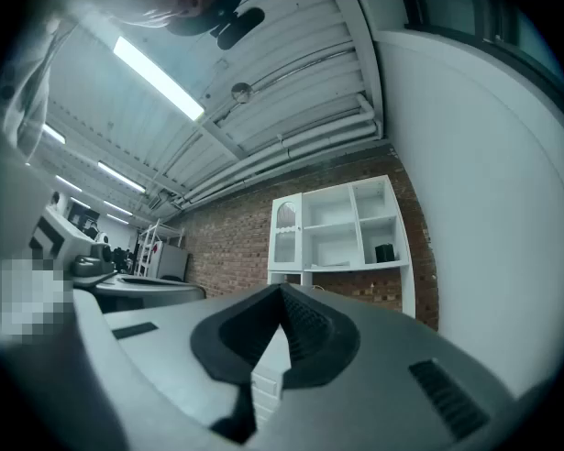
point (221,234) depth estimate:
210 cm
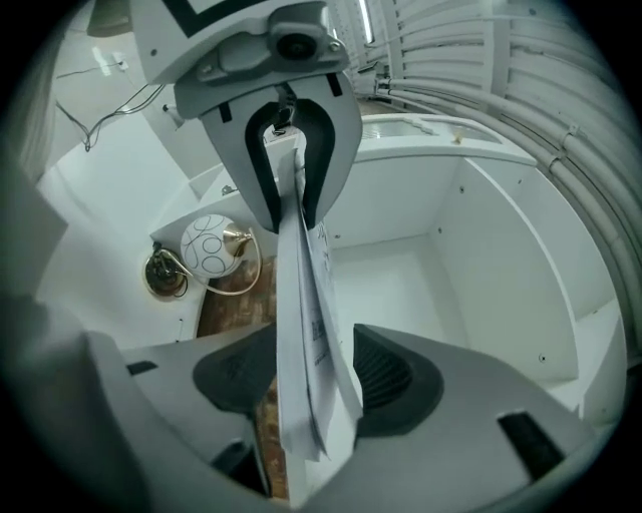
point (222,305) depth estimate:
48 cm
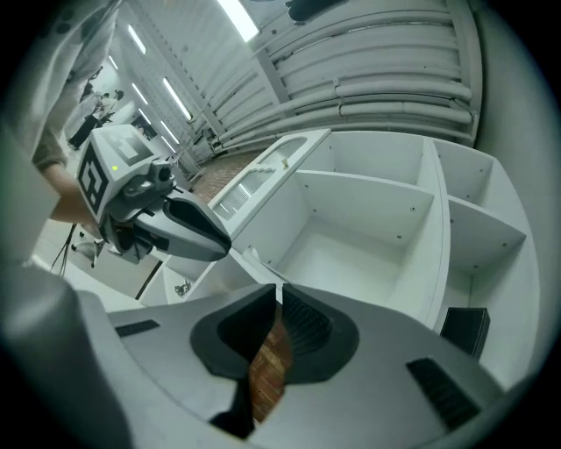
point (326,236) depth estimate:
50 cm
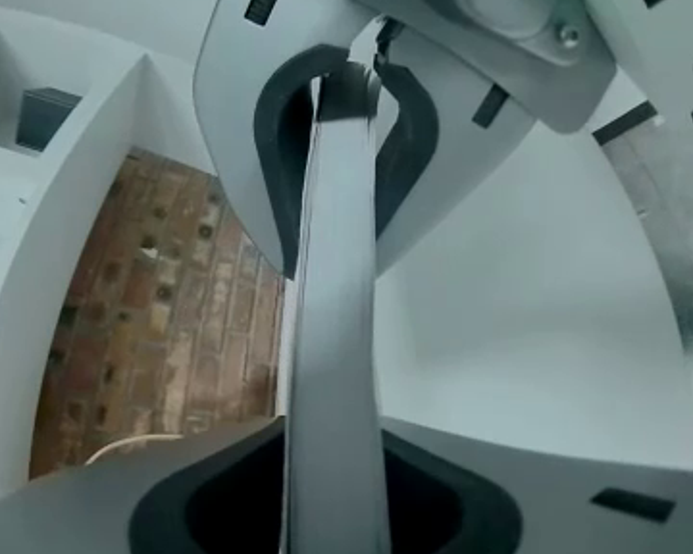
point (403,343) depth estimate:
45 cm
